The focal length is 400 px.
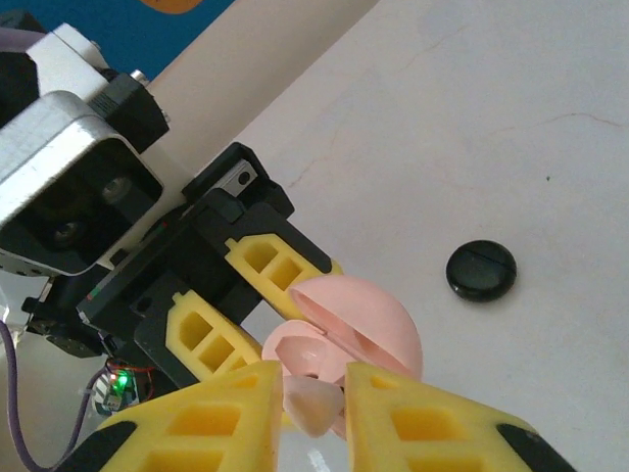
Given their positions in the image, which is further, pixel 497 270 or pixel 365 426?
pixel 497 270

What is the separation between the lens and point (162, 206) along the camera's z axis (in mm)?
165

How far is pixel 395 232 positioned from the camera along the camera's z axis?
14.86 inches

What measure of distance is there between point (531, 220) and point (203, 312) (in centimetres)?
27.7

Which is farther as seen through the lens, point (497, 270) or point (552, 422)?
point (497, 270)

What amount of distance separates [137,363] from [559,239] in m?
0.29

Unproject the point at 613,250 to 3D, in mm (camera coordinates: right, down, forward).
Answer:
(204, 10, 275)

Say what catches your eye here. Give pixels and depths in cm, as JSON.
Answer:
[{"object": "round black case", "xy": [481, 270], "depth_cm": 29.6}]

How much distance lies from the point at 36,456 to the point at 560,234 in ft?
2.00

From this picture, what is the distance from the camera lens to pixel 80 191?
106 millimetres

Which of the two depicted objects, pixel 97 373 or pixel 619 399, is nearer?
pixel 619 399

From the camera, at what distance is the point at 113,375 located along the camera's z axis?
44.3cm

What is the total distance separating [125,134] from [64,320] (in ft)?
0.98

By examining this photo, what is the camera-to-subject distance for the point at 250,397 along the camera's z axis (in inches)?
2.80

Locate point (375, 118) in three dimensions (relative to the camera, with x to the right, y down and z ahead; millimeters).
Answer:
(73, -142, 484)

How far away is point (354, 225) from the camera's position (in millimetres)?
408

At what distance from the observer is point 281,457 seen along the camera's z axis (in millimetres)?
320

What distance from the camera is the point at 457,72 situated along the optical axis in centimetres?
45.2
